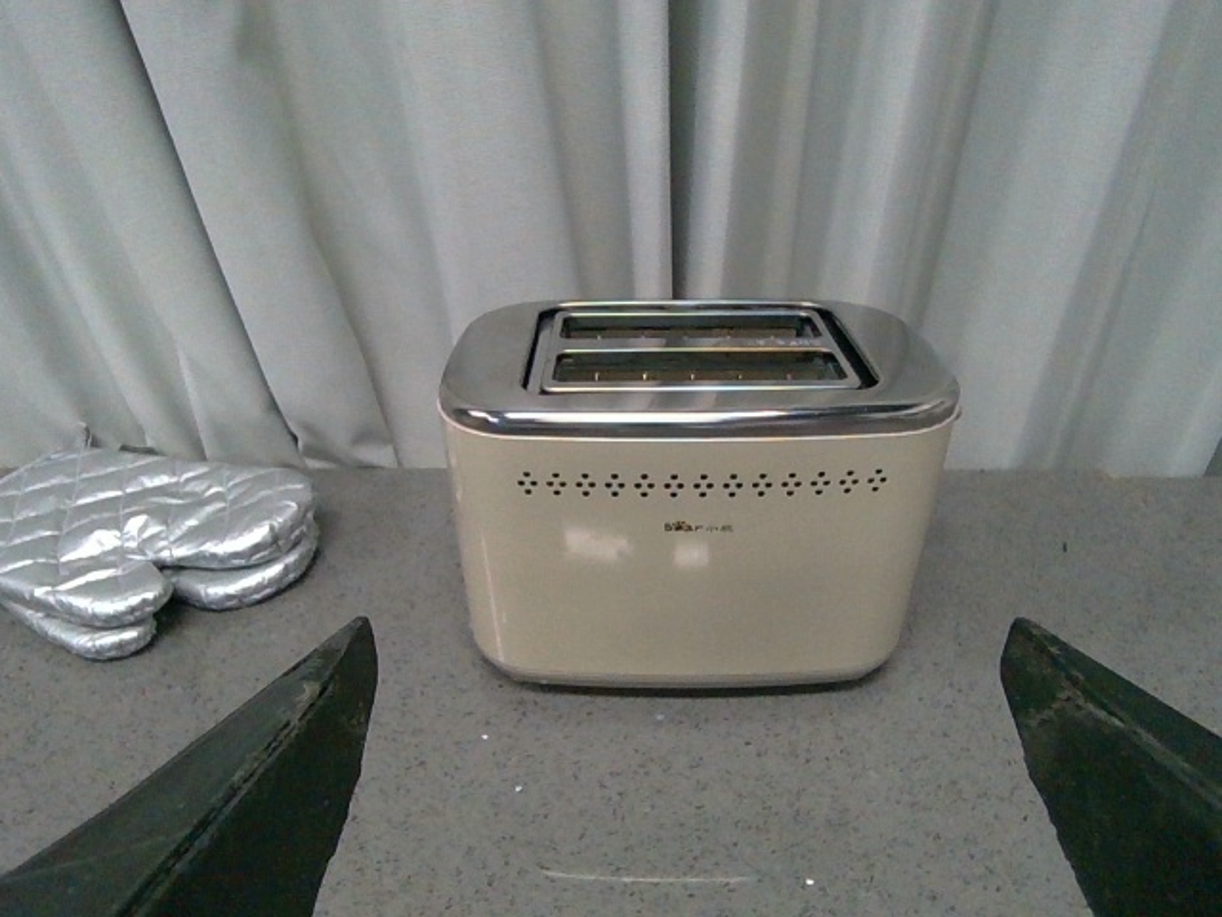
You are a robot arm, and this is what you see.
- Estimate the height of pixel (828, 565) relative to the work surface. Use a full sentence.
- Pixel (828, 565) is 10.1 cm above the work surface.
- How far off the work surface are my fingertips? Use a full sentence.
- The tool tip's height over the work surface is 26.5 cm.
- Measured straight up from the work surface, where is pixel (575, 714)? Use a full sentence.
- Measured up from the work surface, pixel (575, 714) is at 0.0 cm.
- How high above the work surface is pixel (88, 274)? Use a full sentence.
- Relative to the work surface, the height of pixel (88, 274) is 16.9 cm.
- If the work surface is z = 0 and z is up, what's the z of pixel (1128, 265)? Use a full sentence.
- Pixel (1128, 265) is 16.8 cm above the work surface.
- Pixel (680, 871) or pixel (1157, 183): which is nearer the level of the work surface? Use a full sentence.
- Of pixel (680, 871) and pixel (1157, 183), pixel (680, 871) is lower.
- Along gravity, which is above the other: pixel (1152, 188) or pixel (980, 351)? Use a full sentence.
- Of pixel (1152, 188) and pixel (980, 351), pixel (1152, 188) is higher.
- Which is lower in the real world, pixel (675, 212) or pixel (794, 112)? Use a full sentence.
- Of pixel (675, 212) and pixel (794, 112), pixel (675, 212) is lower.
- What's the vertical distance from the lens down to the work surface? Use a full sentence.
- The lens's height over the work surface is 33.7 cm.
